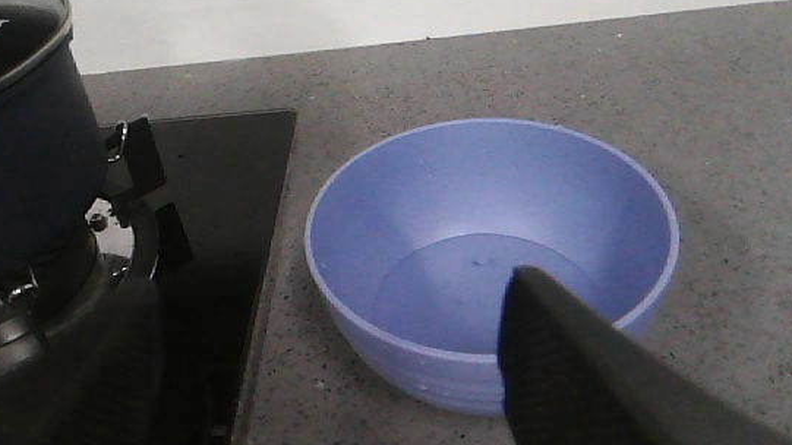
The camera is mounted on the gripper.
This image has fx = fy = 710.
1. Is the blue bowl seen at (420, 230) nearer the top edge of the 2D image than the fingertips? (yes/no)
Yes
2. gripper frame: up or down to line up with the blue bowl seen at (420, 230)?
down
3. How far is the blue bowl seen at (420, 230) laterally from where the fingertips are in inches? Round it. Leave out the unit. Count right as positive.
2
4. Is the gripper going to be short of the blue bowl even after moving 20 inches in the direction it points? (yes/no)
No
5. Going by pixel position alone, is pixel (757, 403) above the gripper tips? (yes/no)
No
